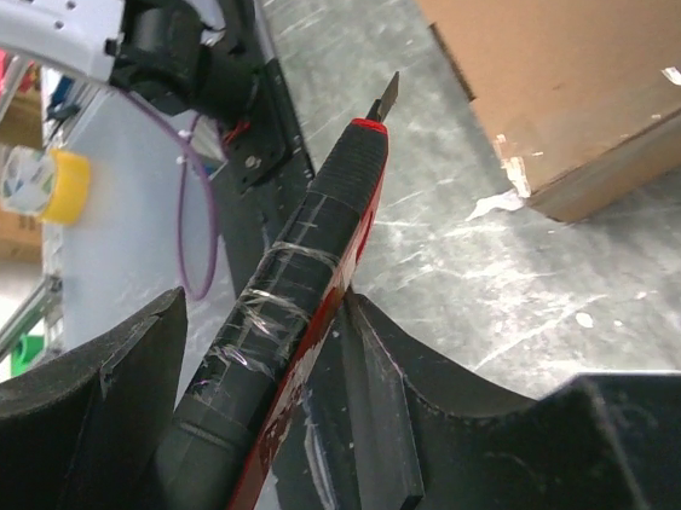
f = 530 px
What margin of depth does the point at (x=336, y=19) have over the point at (x=70, y=380)?
a: 37.5 cm b: 21.3 cm
a
Could you work out the distance between the point at (x=121, y=34) and the point at (x=467, y=225)?
a: 63.7 cm b: 29.8 cm
b
Which is nearer to the camera, would you say: the point at (x=303, y=412) or the point at (x=286, y=23)?
a: the point at (x=303, y=412) b: the point at (x=286, y=23)
a
